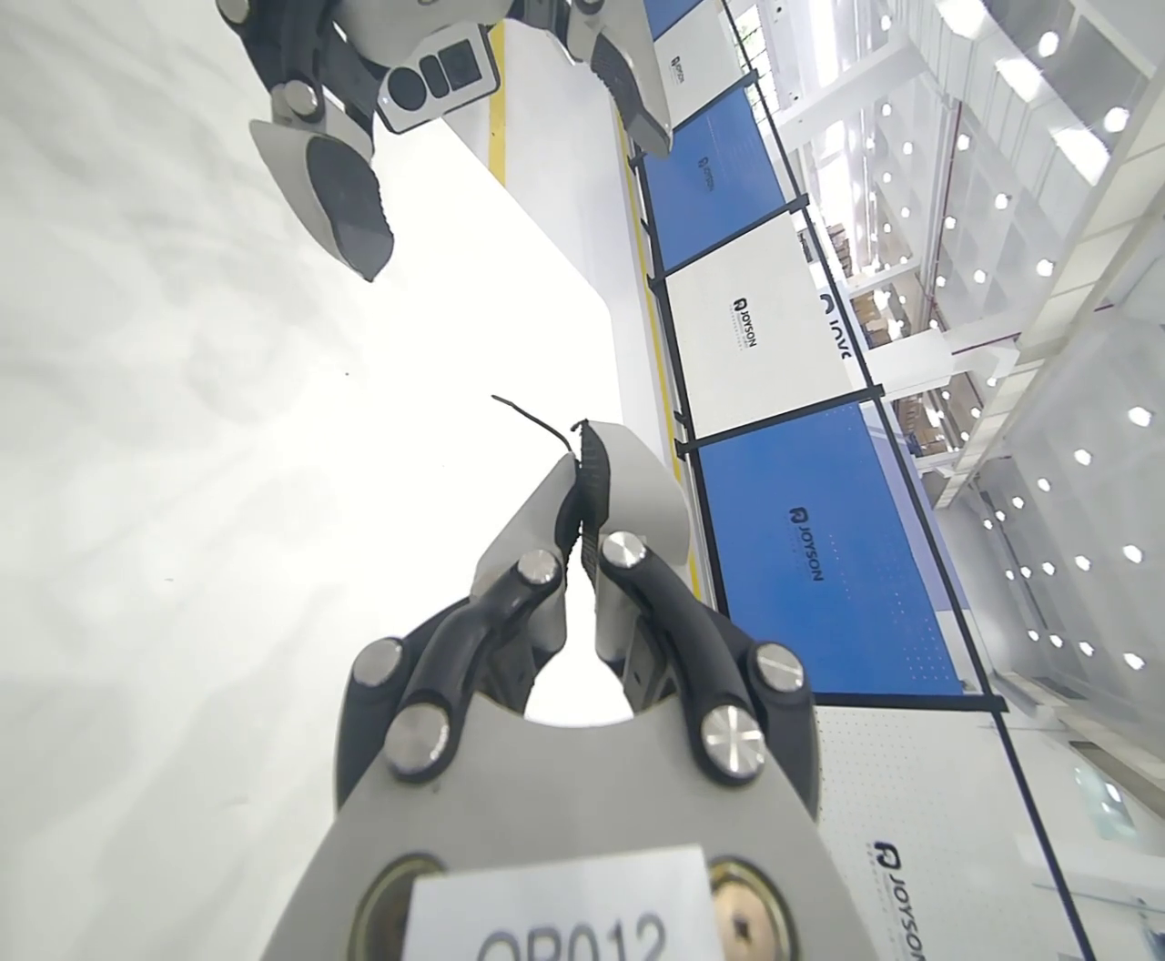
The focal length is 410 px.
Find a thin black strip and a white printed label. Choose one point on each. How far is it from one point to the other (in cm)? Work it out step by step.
Thin black strip: at (725, 435), depth: about 204.7 cm
White printed label: at (644, 905), depth: about 4.3 cm
Difference across the image: about 59.2 cm
Depth difference = 204.7 - 4.3 = 200.4 cm
Straight-line distance = sqrt(difference across the image^2 + depth difference^2) = sqrt(59.2^2 + 200.4^2) = 209.0 cm
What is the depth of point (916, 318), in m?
4.632
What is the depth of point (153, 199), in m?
0.202
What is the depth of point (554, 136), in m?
1.937
